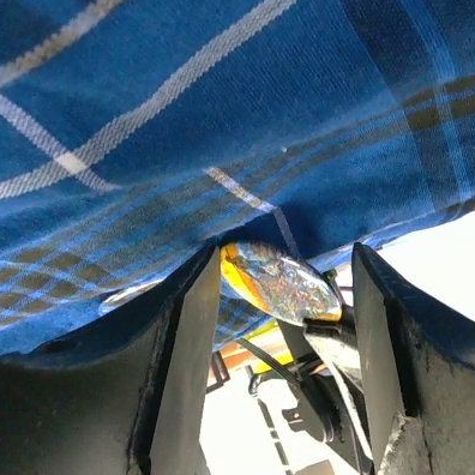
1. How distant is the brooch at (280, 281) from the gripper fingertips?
About 0.011 m straight-line.
